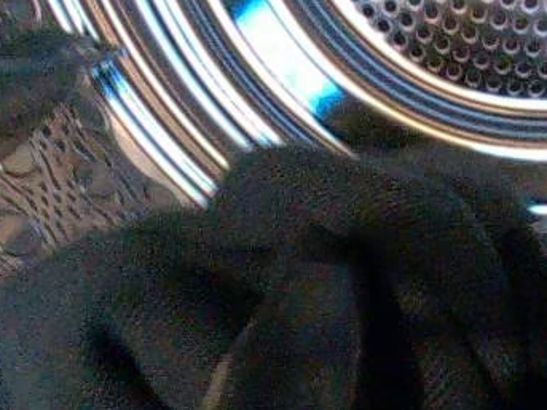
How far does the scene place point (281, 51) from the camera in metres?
0.429

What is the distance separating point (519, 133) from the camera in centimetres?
40.9

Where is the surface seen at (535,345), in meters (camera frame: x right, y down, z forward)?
(0.029, 0.016, 0.069)

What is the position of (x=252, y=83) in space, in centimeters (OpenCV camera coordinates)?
(-1.3, -7.8, 43.0)

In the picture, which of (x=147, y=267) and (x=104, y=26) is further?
(x=104, y=26)

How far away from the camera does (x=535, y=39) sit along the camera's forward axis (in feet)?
1.284

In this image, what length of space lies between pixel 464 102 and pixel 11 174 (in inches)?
10.99

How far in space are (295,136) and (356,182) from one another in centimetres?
35.8

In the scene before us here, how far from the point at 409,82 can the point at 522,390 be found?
375 millimetres

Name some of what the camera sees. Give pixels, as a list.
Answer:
- bunched black garment (364, 335)

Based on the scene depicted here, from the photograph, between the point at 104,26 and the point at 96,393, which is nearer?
the point at 96,393

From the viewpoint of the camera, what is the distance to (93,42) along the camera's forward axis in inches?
15.81

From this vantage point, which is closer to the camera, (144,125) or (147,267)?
(147,267)

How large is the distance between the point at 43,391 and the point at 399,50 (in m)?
0.376

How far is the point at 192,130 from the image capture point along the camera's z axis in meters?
0.420

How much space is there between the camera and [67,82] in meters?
0.392

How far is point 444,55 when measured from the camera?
0.414 m

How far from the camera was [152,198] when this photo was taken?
1.353 feet
